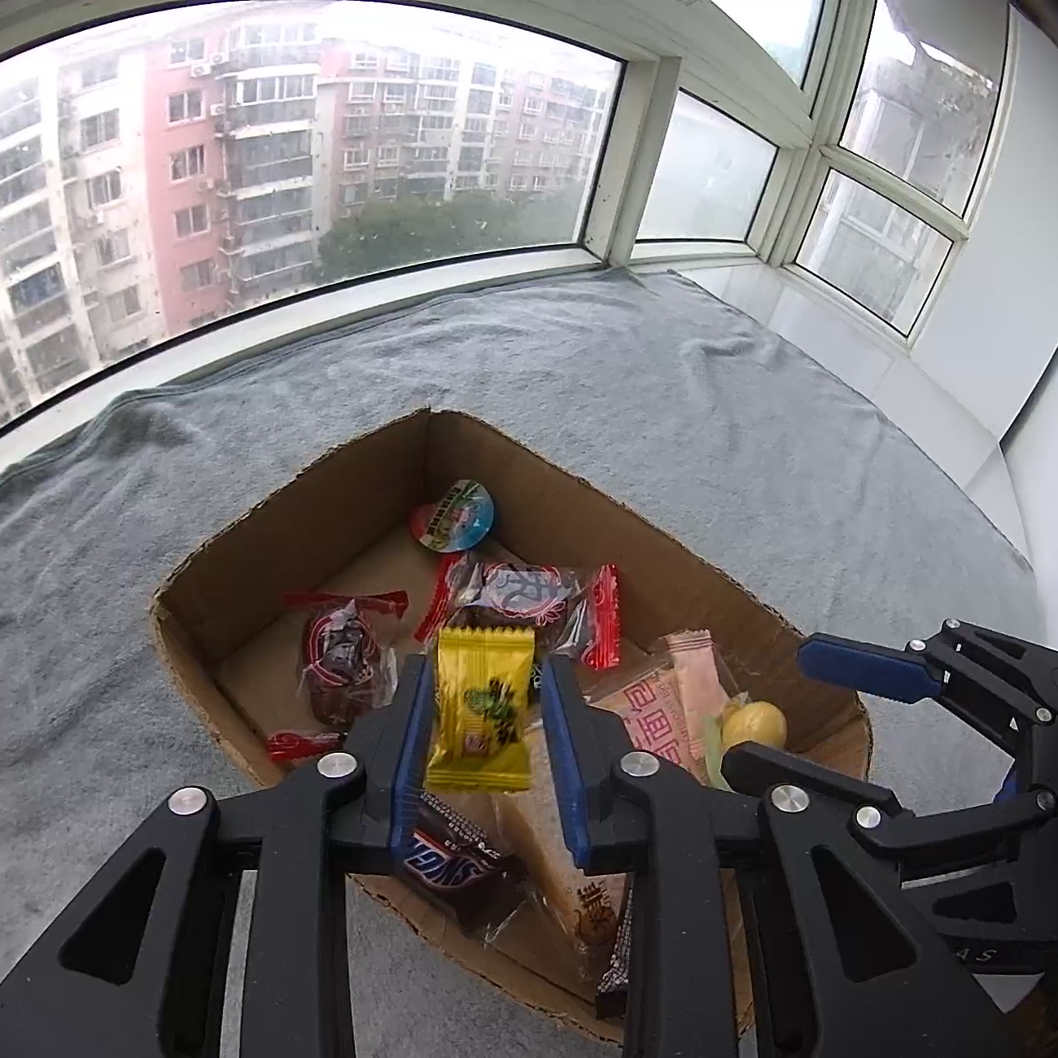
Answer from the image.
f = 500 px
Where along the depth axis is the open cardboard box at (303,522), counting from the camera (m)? 0.209 meters
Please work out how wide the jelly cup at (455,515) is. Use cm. 4.2 centimeters
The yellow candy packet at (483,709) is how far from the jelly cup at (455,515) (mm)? 141 millimeters
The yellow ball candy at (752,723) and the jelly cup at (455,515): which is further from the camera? The jelly cup
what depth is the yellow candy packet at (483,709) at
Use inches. 4.6 inches
